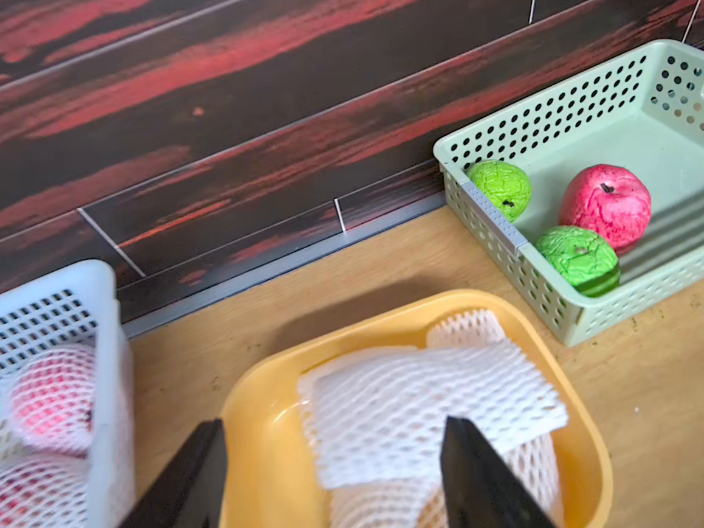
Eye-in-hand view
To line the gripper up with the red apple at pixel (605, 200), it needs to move 23.2 cm right.
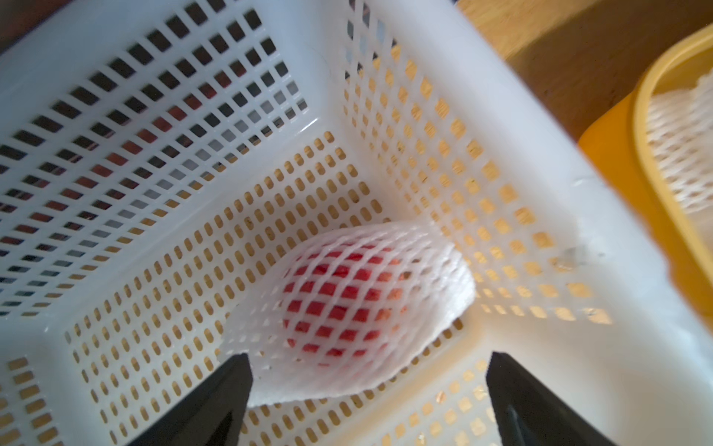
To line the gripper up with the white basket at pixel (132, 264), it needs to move 17.4 cm left.
